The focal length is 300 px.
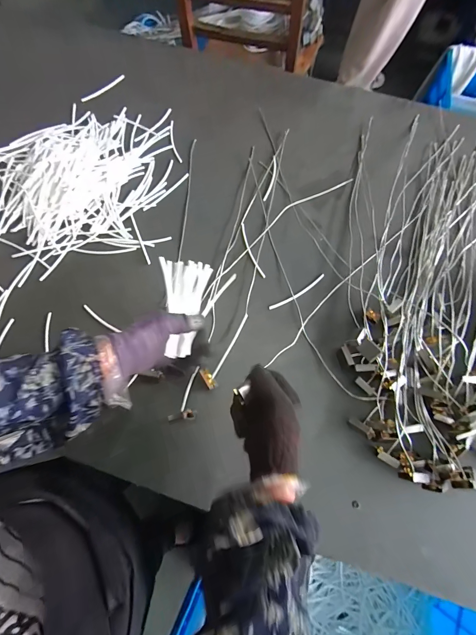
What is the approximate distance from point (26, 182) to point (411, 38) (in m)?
2.26

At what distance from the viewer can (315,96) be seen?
752mm

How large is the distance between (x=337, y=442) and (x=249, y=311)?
0.26 meters

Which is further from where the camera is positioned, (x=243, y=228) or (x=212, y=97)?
(x=212, y=97)

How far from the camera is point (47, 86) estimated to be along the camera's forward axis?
86.9cm

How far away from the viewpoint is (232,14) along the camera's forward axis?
1021mm

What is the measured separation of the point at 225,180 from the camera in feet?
2.12

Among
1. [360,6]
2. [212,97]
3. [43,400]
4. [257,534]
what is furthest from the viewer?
[360,6]

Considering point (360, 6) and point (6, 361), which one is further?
point (360, 6)

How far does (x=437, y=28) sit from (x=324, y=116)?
1.67 m

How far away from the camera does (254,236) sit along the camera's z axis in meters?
0.59

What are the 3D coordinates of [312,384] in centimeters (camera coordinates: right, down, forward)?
(12.2, 11.1, 49.3)

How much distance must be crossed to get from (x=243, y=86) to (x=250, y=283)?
0.50 m

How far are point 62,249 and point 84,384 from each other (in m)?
0.36

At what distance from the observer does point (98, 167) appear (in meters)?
0.62

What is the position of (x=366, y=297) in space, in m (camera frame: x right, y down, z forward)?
(0.220, -0.034, 0.520)

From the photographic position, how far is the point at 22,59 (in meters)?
0.82

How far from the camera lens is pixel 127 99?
2.372 feet

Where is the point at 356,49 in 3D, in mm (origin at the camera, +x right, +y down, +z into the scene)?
(613, -1381, 1593)

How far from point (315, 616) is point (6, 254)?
0.94 meters

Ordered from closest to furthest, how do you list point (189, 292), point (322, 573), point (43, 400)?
1. point (43, 400)
2. point (189, 292)
3. point (322, 573)

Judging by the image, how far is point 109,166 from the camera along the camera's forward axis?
635 millimetres

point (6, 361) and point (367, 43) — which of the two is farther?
point (367, 43)
